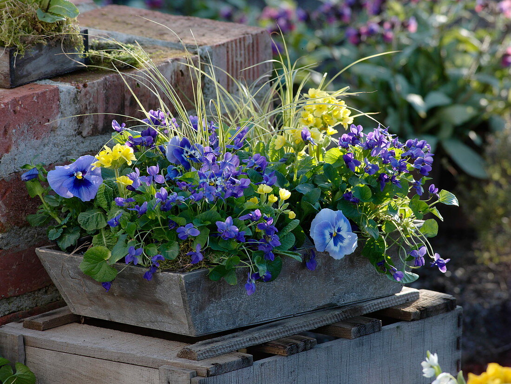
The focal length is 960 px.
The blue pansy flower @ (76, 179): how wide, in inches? Roughly 2.2 inches.
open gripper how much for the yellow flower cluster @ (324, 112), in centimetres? Roughly 5.8 centimetres.
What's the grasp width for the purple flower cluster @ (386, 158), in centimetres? Roughly 10.1 centimetres.
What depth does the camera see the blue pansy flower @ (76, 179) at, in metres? Roughly 1.011 metres.
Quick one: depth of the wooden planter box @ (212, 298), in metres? Roughly 0.985 metres.
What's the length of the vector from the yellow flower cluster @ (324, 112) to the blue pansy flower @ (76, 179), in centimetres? Roughly 29.3 centimetres.
